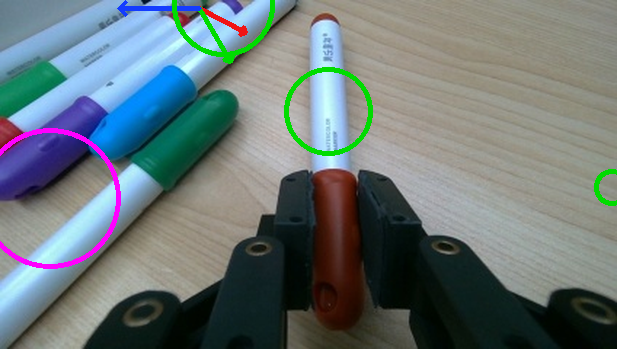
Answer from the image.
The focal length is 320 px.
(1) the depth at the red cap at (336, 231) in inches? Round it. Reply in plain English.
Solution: Its depth is about 3 inches.
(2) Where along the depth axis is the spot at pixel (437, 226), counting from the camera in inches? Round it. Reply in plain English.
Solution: Its depth is about 5 inches.
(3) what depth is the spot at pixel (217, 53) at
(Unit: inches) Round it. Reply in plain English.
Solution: Its depth is about 6 inches.
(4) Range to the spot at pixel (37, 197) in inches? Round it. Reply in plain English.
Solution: It's 5 inches away.
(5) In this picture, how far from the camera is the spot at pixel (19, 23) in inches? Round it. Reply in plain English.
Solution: I'd say 6 inches.
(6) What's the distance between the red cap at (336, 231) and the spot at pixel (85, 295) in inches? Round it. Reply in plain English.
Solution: I'd say 3 inches.
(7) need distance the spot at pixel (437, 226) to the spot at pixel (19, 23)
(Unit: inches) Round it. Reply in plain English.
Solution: Roughly 8 inches in a straight line.
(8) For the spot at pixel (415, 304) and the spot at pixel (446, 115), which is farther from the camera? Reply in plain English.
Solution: I'd go with the spot at pixel (446, 115).
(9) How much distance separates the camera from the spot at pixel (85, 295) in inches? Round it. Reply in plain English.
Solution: I'd estimate 4 inches.
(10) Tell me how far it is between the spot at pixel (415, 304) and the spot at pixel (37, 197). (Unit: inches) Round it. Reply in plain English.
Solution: They're about 6 inches apart.
